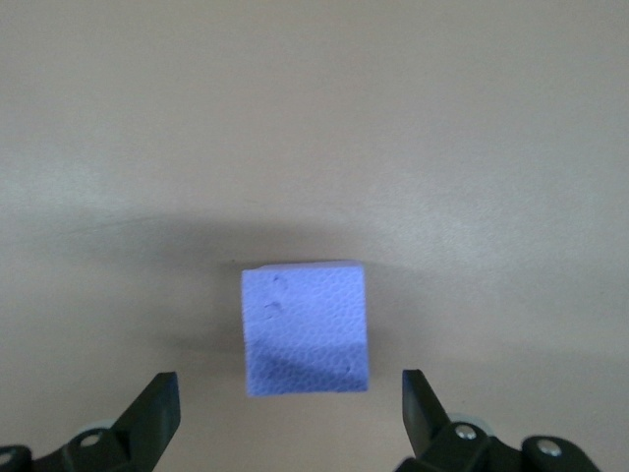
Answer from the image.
Measure the gap from the fingertips to the purple block @ column 305, row 322. Report lengths in centimeters.

2.6 centimetres

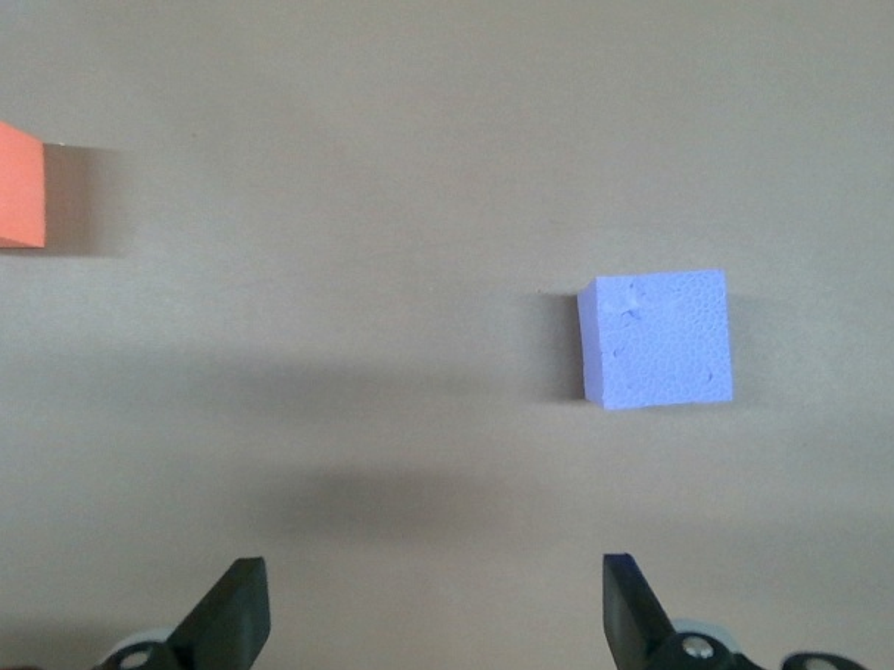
Measure the gap from the fingertips to the orange block @ column 24, row 202. Report lengths in centimeters.

32.8 centimetres

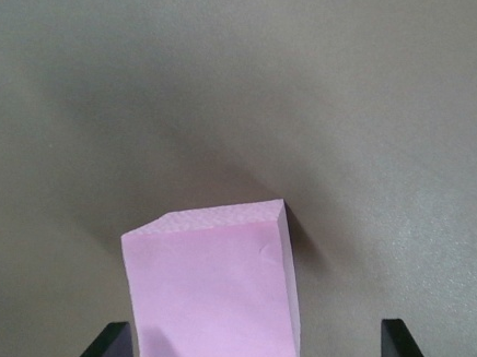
Measure the gap from the fingertips to the pink block @ column 211, row 278. Report lengths in centimeters.

2.8 centimetres

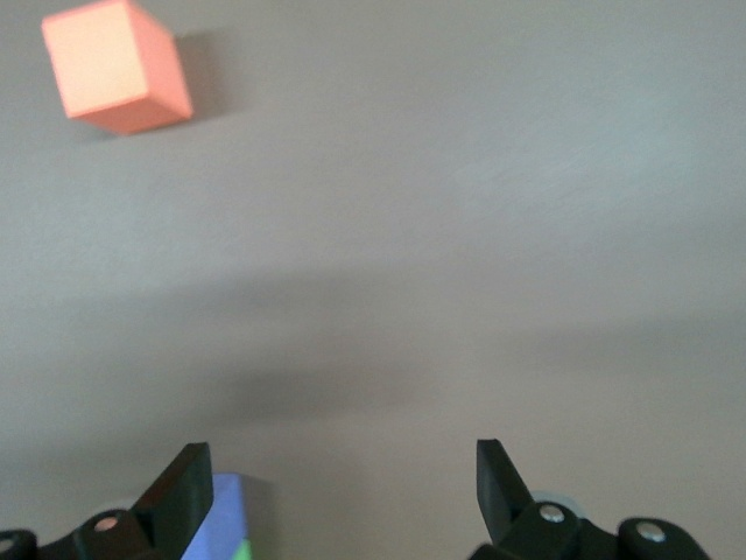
Measure the gap from the fingertips to the orange block @ column 114, row 57. Report lengths in centimeters.

28.1 centimetres

